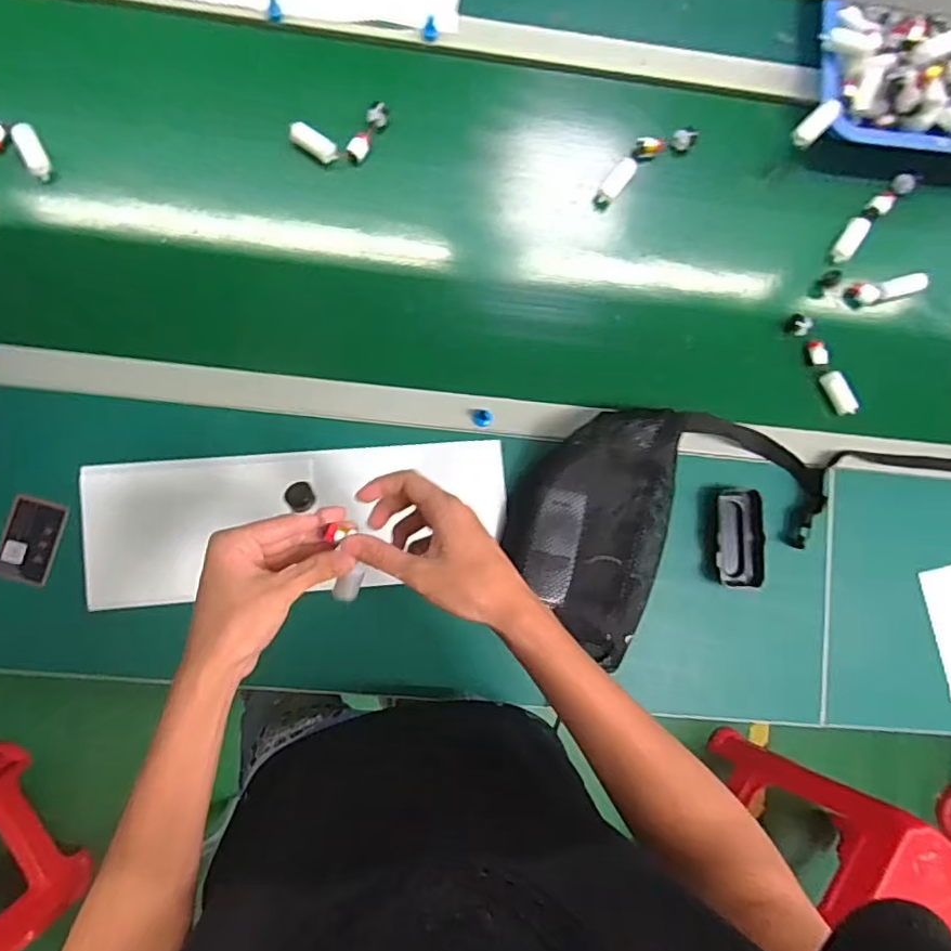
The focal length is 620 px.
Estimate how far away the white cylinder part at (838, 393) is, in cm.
72.0
